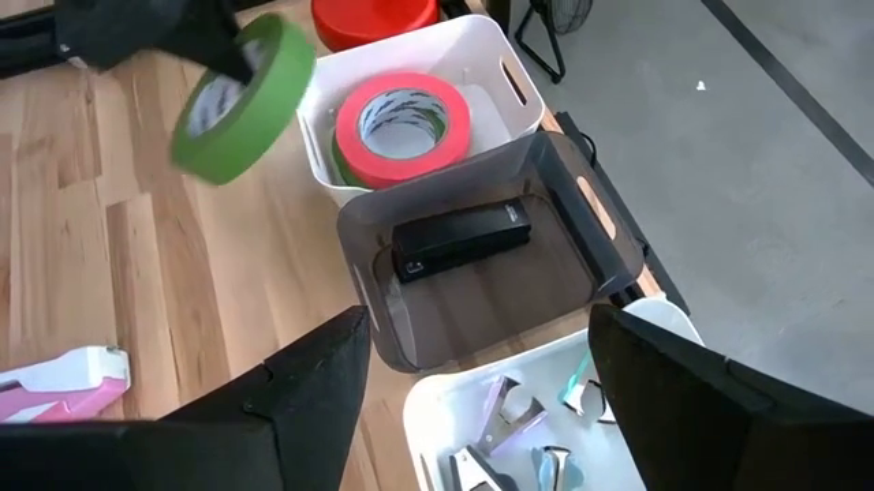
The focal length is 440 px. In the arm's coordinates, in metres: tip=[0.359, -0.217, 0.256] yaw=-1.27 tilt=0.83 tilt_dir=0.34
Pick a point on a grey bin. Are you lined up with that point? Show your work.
Grey bin: pixel (454, 313)
Going straight down, the gripper lands at: (474, 422)
Error right in the picture ≈ -0.015 m
Error up in the picture ≈ 0.087 m
Picture right, in the arm's axes = (cos(yaw), sin(yaw)) = (cos(-1.27), sin(-1.27)) = (0.296, -0.955)
Picture up, in the arm's axes = (-sin(yaw), cos(yaw)) = (0.955, 0.296)
Move = error right · picture right + error up · picture up = -0.015 · (0.296, -0.955) + 0.087 · (0.955, 0.296) = (0.079, 0.040) m
New position = tip + move = (0.359, -0.217) + (0.079, 0.040) = (0.438, -0.177) m
Distance to move = √(0.079² + 0.040²) = 0.089 m
Lined up (within 0.02 m)? 0.089 ≥ 0.02, so no
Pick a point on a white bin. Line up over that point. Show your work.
White bin: pixel (459, 49)
Going straight down, the gripper lands at: (474, 422)
Error right in the picture ≈ -0.005 m
Error up in the picture ≈ 0.334 m
Picture right, in the arm's axes = (cos(yaw), sin(yaw)) = (cos(-1.27), sin(-1.27)) = (0.296, -0.955)
Picture up, in the arm's axes = (-sin(yaw), cos(yaw)) = (0.955, 0.296)
Move = error right · picture right + error up · picture up = -0.005 · (0.296, -0.955) + 0.334 · (0.955, 0.296) = (0.317, 0.104) m
New position = tip + move = (0.359, -0.217) + (0.317, 0.104) = (0.676, -0.113) m
Distance to move = √(0.317² + 0.104²) = 0.334 m
Lined up before the move (within 0.02 m)? 0.334 ≥ 0.02, so no
